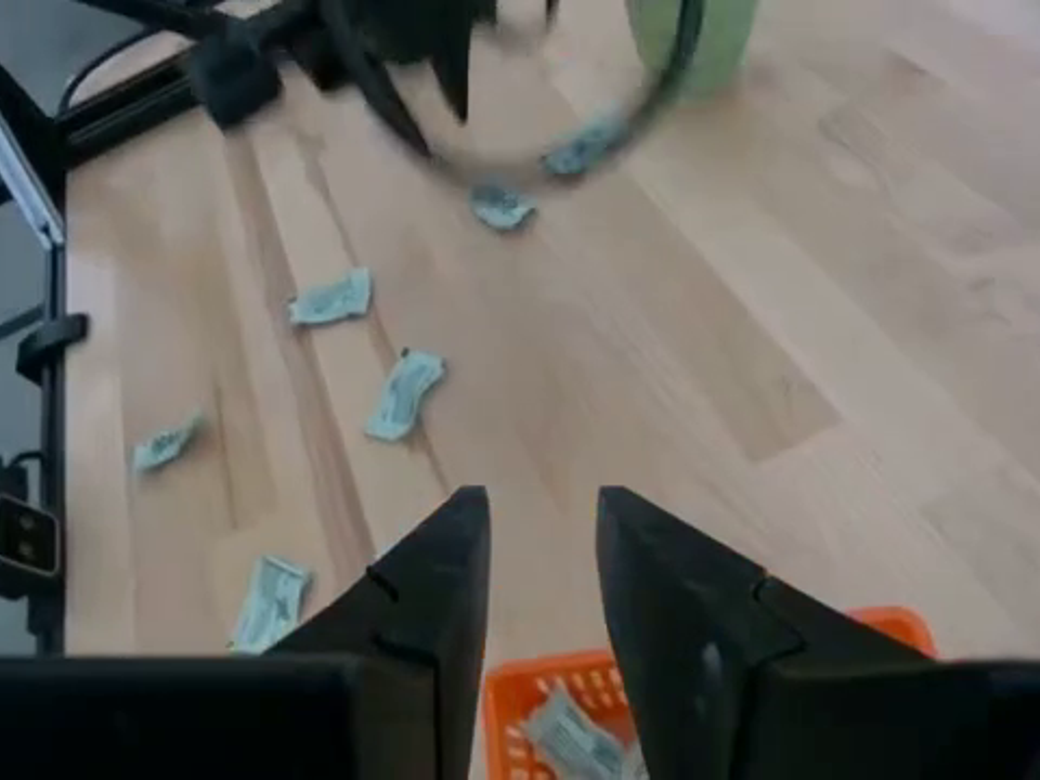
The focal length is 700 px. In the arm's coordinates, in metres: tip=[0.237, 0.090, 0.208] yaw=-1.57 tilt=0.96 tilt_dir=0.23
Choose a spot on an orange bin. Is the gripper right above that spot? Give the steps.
Orange bin: at (518, 683)
Where the gripper would land: (667, 716)
Gap right in the picture ≈ -0.049 m
Gap up in the picture ≈ 0.007 m
Picture right, in the arm's axes = (cos(yaw), sin(yaw)) = (cos(-1.57), sin(-1.57)) = (0.001, -1.000)
Picture up, in the arm's axes = (-sin(yaw), cos(yaw)) = (1.000, 0.001)
Move = gap right · picture right + gap up · picture up = -0.049 · (0.001, -1.000) + 0.007 · (1.000, 0.001) = (0.007, 0.049) m
Target = tip + move = (0.237, 0.090) + (0.007, 0.049) = (0.244, 0.139) m
Length of the move = √(0.007² + 0.049²) = 0.049 m
Lined up (within 0.02 m)? 0.049 ≥ 0.02, so no
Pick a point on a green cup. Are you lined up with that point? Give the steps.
Green cup: at (724, 57)
Where the gripper would land: (667, 716)
Gap right in the picture ≈ 0.094 m
Gap up in the picture ≈ 0.389 m
Picture right, in the arm's axes = (cos(yaw), sin(yaw)) = (cos(-1.57), sin(-1.57)) = (0.001, -1.000)
Picture up, in the arm's axes = (-sin(yaw), cos(yaw)) = (1.000, 0.001)
Move = gap right · picture right + gap up · picture up = 0.094 · (0.001, -1.000) + 0.389 · (1.000, 0.001) = (0.389, -0.094) m
Target = tip + move = (0.237, 0.090) + (0.389, -0.094) = (0.626, -0.004) m
Length of the move = √(0.389² + (-0.094)²) = 0.400 m
Lined up (within 0.02 m)? 0.400 ≥ 0.02, so no
